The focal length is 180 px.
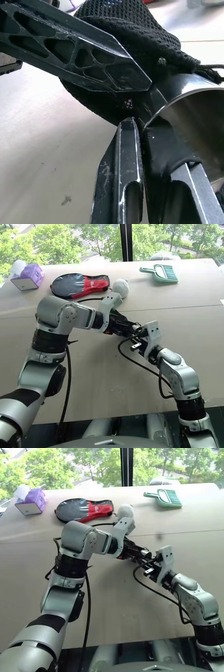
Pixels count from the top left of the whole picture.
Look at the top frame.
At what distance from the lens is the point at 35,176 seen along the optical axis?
16.7 centimetres

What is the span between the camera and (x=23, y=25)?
75 mm

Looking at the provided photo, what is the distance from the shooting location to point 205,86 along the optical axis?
0.245 feet

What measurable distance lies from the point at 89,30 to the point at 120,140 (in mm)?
47

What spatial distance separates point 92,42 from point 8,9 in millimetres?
34

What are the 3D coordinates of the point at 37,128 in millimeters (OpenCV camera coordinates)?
(-87, 20, 219)

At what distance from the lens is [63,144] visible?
0.182 meters

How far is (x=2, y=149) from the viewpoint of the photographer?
0.703 ft

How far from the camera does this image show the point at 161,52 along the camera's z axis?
0.089 meters

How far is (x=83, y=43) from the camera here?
76 millimetres

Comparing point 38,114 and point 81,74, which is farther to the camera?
point 38,114

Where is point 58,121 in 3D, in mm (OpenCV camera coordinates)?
(-60, 11, 212)

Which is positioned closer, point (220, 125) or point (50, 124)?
point (220, 125)

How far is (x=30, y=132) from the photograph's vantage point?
218 mm

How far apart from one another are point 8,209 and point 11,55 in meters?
0.134

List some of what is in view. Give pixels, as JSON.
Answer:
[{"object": "metal cup", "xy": [212, 131]}]

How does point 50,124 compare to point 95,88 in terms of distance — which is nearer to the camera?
point 95,88

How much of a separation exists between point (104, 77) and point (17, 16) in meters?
0.042
